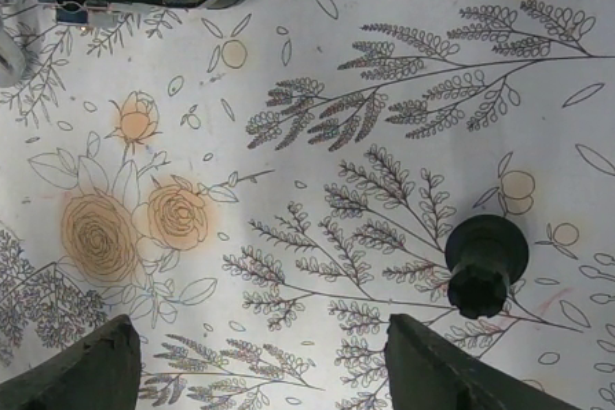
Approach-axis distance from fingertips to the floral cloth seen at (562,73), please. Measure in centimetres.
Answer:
6.0 cm
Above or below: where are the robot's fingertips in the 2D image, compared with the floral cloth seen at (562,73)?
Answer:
below
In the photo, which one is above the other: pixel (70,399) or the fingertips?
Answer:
the fingertips
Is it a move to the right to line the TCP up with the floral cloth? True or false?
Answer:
true
